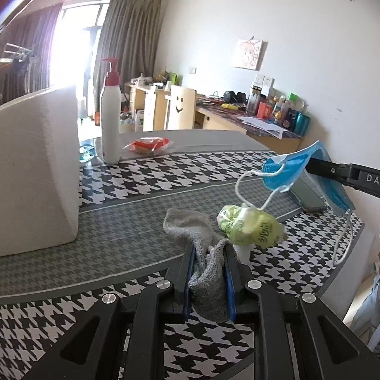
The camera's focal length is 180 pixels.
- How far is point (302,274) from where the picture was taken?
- 0.172 m
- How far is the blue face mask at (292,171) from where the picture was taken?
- 0.153 m
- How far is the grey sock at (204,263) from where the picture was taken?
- 0.092 m
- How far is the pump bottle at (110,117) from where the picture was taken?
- 0.267 m
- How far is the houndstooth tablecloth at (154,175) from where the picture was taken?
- 0.303 m
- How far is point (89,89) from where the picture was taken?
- 2.694 m
